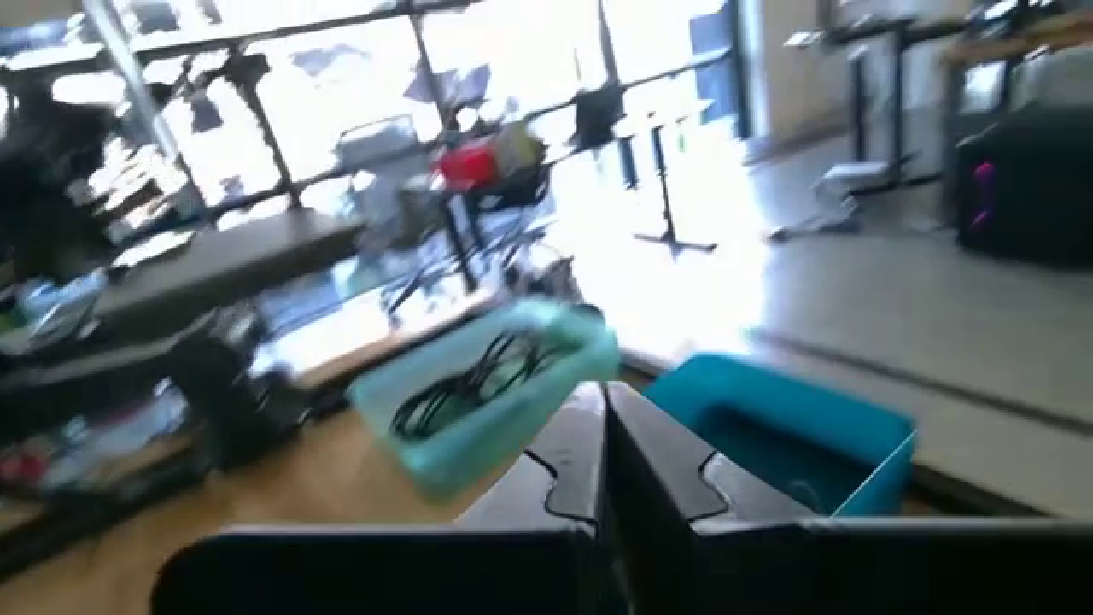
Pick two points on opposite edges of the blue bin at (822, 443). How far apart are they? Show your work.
Actual size ≈ 19.5 cm
Edge pixels: (644, 391), (905, 478)
Size in the image = √((905 - 644)² + (478 - 391)²) = 275 px
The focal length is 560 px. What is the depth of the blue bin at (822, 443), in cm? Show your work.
Depth = focal length · actual size / size in the image = 560 · 19.5 / 275 = 39.7 cm
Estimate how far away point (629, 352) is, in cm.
62.5
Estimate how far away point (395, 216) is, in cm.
340.2
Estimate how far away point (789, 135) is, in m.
4.892
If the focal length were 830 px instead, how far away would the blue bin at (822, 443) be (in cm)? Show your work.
Depth = focal length · actual size / size in the image = 830 · 19.5 / 275 = 58.9 cm
